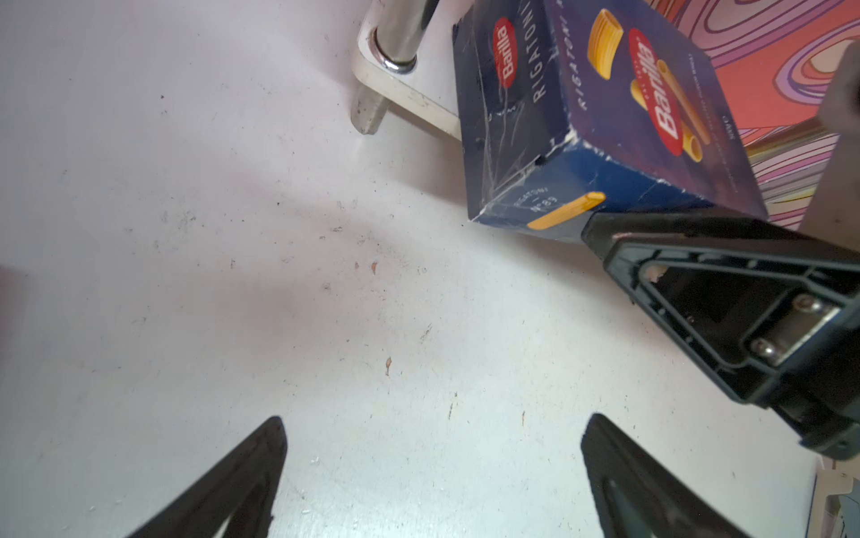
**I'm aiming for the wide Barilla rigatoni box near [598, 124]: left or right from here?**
Right.

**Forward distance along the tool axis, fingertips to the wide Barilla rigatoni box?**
8.6 centimetres.

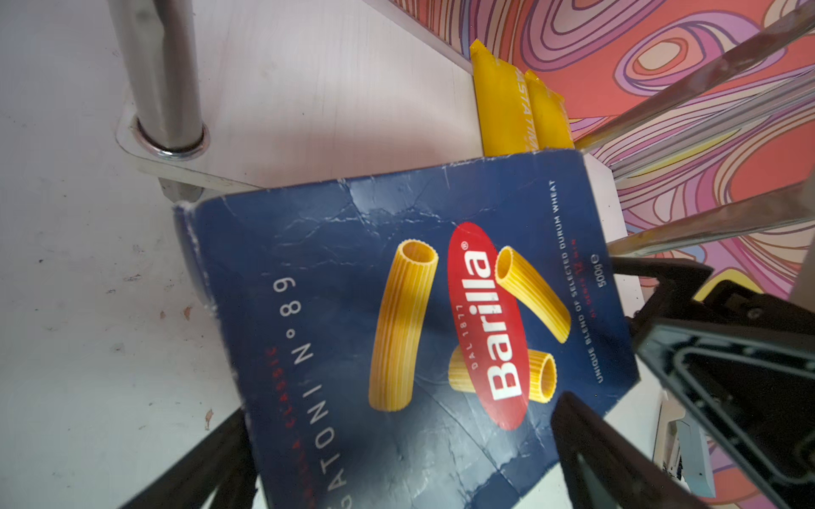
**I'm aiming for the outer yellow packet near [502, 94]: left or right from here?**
Right.

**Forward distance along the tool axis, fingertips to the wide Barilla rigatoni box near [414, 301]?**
2.7 centimetres.

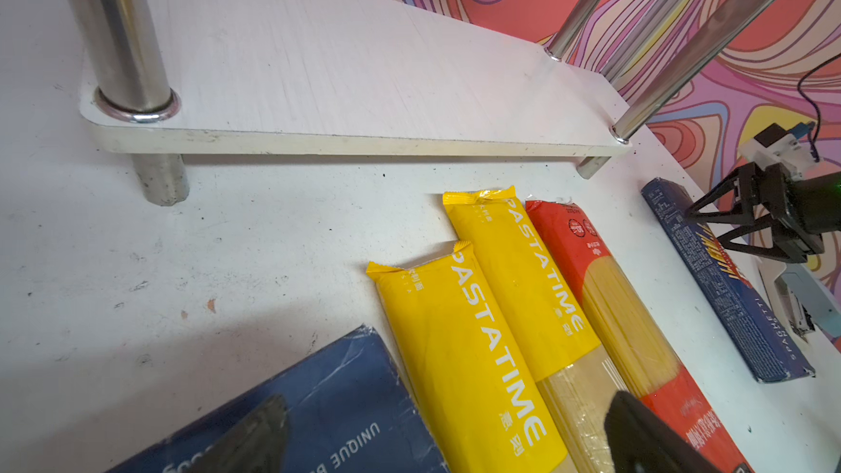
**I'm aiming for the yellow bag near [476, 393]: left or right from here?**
Right.

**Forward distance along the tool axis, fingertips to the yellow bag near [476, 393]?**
6.9 centimetres.

